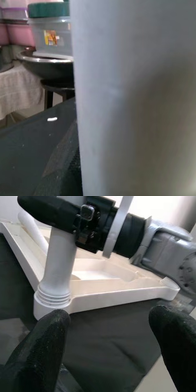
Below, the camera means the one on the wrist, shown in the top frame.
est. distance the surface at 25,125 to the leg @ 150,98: 14 in
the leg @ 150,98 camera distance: 2 in
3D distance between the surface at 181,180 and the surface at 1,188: 10 in
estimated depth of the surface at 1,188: 9 in
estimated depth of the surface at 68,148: 3 in
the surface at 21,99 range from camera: 32 in
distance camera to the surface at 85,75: 2 in
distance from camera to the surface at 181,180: 2 in
